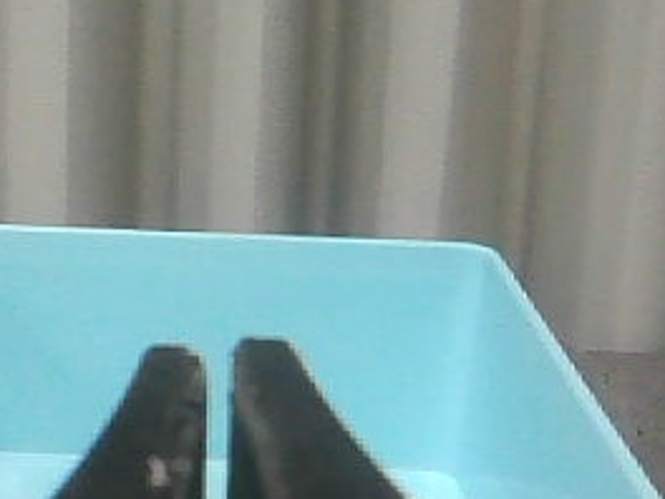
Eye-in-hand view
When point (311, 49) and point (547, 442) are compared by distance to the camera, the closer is point (547, 442).
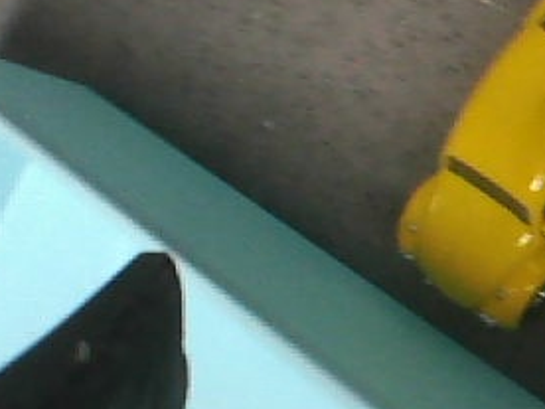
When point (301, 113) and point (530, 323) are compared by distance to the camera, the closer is point (530, 323).
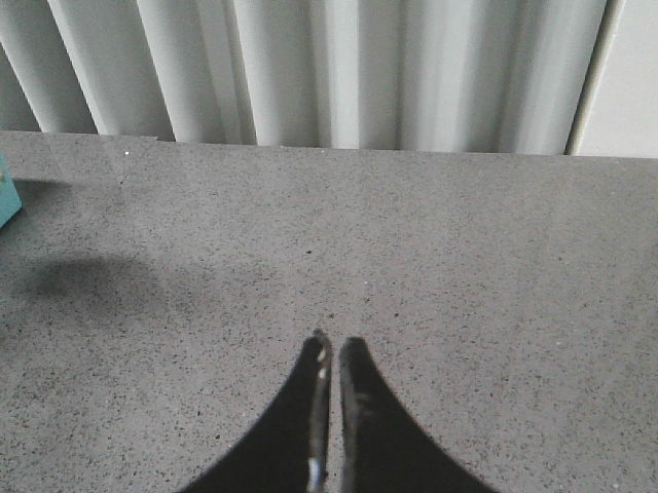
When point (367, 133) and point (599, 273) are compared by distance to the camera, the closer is point (599, 273).
